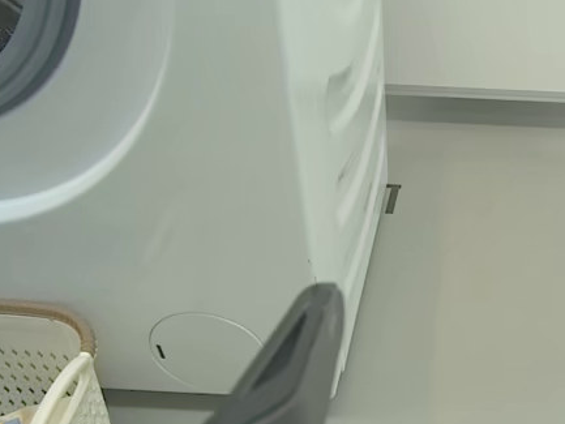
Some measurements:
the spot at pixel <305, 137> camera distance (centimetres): 48.2
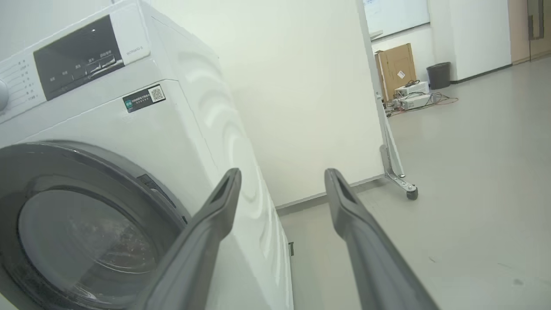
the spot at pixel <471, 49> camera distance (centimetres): 242.0
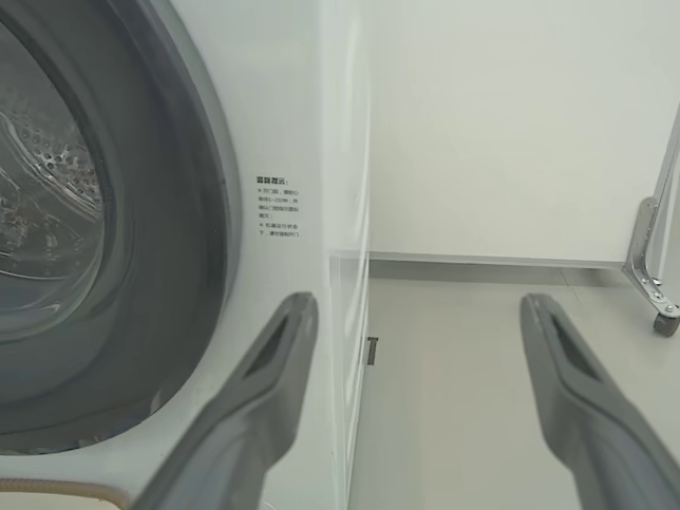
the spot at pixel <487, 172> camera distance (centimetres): 101.6
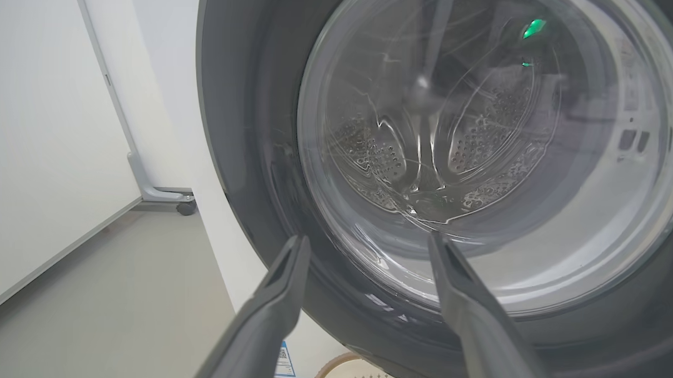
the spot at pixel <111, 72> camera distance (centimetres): 95.4
